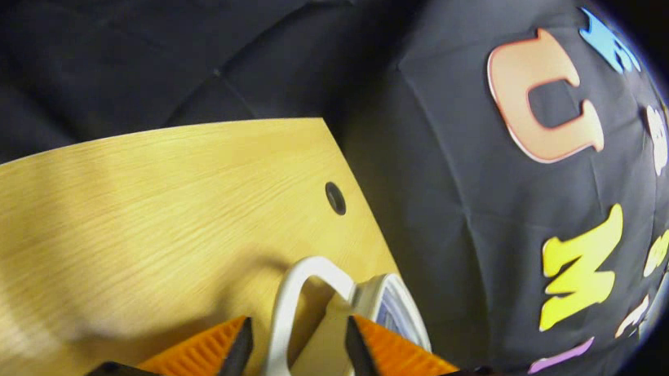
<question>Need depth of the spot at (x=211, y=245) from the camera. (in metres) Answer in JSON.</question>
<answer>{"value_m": 0.149}</answer>
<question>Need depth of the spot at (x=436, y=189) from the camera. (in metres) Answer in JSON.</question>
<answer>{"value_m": 0.473}</answer>
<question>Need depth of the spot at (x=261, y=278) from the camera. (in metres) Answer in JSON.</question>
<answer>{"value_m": 0.175}</answer>
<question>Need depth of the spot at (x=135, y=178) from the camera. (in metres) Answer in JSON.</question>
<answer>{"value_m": 0.119}</answer>
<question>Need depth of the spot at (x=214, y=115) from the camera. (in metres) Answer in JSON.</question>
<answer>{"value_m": 0.552}</answer>
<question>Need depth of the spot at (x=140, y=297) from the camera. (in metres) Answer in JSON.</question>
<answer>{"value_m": 0.090}</answer>
